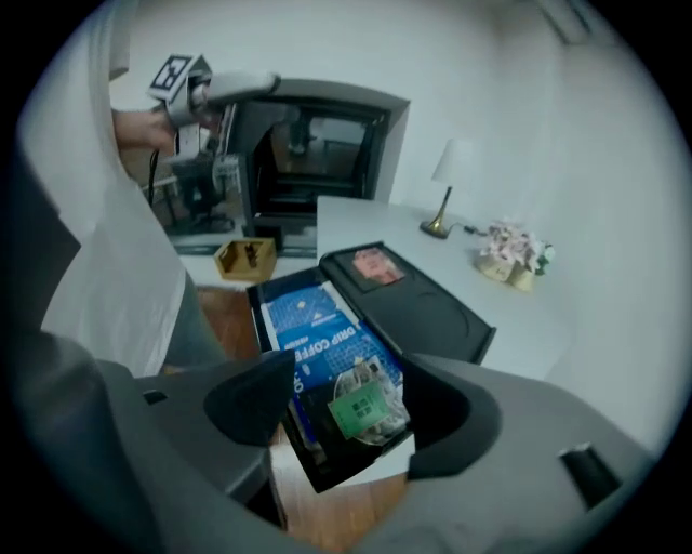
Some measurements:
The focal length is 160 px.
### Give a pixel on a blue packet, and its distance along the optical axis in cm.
<313, 325>, 20.1 cm

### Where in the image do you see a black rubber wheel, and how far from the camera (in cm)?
This image doesn't seem to have a black rubber wheel in it.

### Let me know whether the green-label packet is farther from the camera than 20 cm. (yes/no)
no

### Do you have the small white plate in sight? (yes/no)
no

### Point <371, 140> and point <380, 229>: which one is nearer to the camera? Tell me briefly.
The closer one is point <380, 229>.

